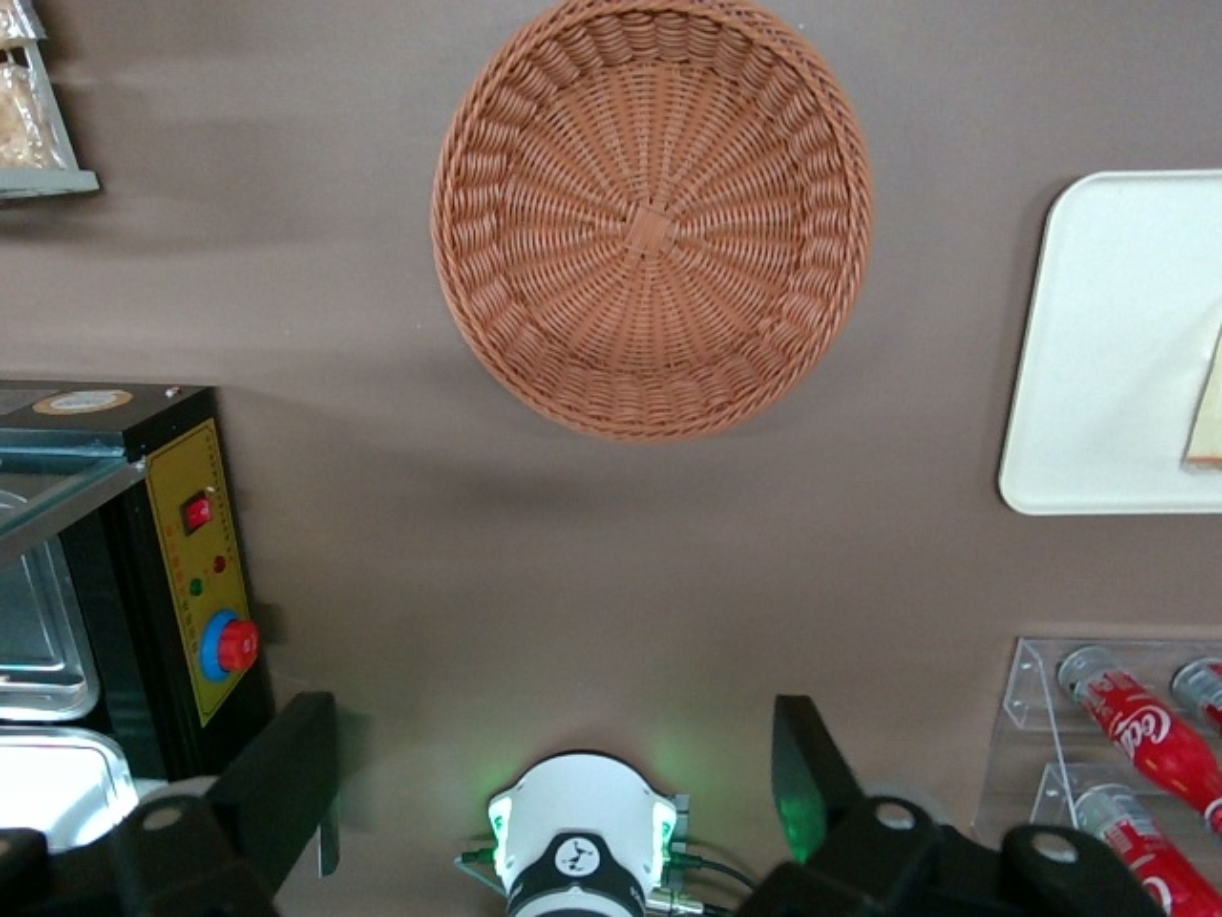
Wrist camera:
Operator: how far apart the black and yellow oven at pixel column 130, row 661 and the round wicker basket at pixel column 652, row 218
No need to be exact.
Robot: Around 50 centimeters.
